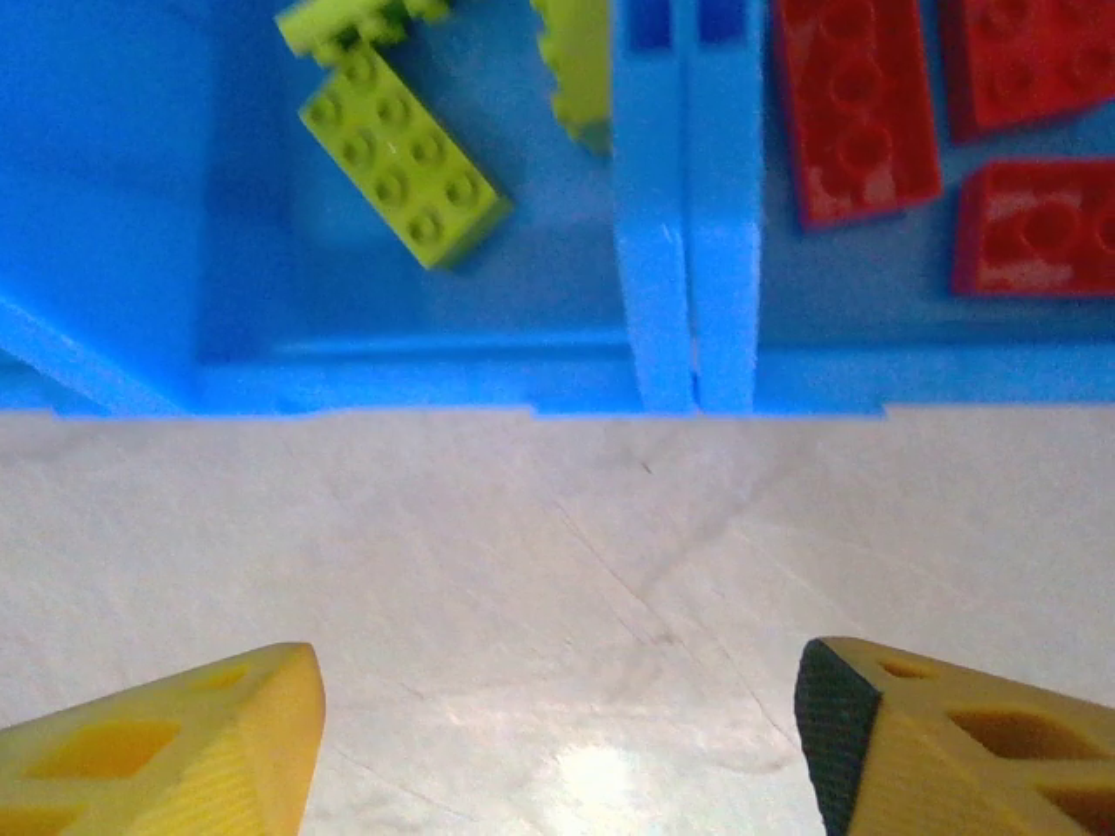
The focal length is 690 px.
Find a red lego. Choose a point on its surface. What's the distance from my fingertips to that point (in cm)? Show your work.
Where the fingertips would meet: pixel (560, 678), depth ≈ 9.3 cm
Red lego: pixel (849, 53), depth ≈ 17.6 cm
Ahead = object depth - fingertip depth = 17.6 - 9.3 = 8.3 cm
Right of the fingertips ≈ 7.6 cm
Down from the fingertips ≈ -13.0 cm
Straight-line distance = √(ahead² + right² + down²) = √(8.3² + 7.6² + (-13.0)²) = 17.2 cm
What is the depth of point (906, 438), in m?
0.202
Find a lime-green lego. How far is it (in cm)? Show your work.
Location: (405, 164)
Opposite edges: (329, 78), (475, 244)
Size in pixels = √((475 - 329)² + (244 - 78)²) = 221 px
True size ≈ 6.6 cm
Distance from the camera = focal length · true size / size in pixels = 690 · 6.6 / 221 = 20.6 cm
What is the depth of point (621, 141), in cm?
10.2
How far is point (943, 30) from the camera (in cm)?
17.9
